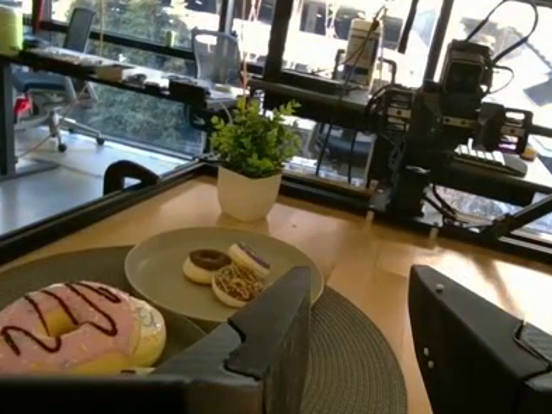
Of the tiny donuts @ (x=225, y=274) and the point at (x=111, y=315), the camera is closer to the point at (x=111, y=315).
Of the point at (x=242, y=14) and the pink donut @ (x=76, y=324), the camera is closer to the pink donut @ (x=76, y=324).
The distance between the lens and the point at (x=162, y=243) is 51cm.
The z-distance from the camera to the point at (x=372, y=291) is 52cm.
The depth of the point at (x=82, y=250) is 50cm.
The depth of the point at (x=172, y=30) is 291cm.
